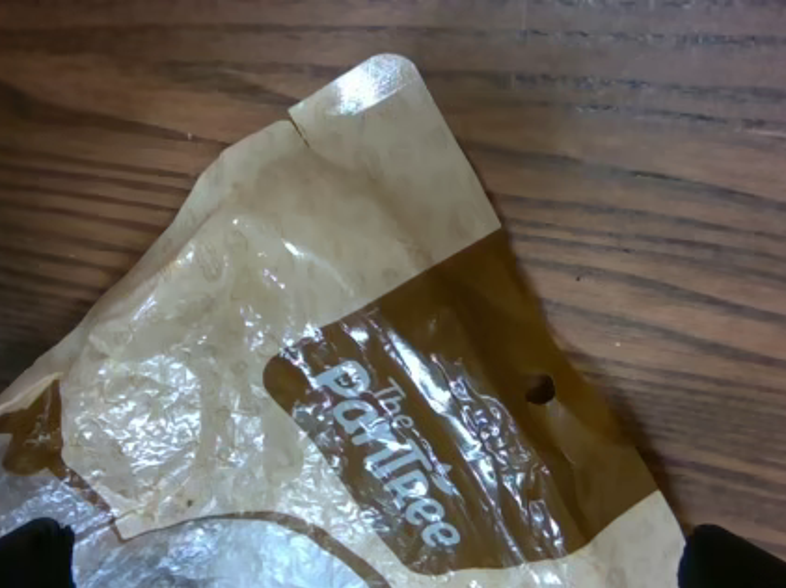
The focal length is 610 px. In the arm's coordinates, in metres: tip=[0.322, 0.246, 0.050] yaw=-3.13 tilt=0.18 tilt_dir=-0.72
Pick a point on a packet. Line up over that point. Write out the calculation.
Packet: pixel (319, 445)
Where the gripper would land: (416, 432)
Error right in the picture ≈ -0.022 m
Error up in the picture ≈ -0.006 m
Picture right, in the arm's axes = (cos(yaw), sin(yaw)) = (cos(-3.13), sin(-3.13)) = (-1.000, -0.012)
Picture up, in the arm's axes = (-sin(yaw), cos(yaw)) = (0.012, -1.000)
Move = error right × picture right + error up × picture up = -0.022 × (-1.000, -0.012) + (-0.006) × (0.012, -1.000) = (0.022, 0.006) m
Target = tip + move = (0.322, 0.246) + (0.022, 0.006) = (0.344, 0.252) m
Distance to move = √(0.022² + 0.006²) = 0.023 m
Lined up before moving (within 0.02 m)? 0.023 ≥ 0.02, so no
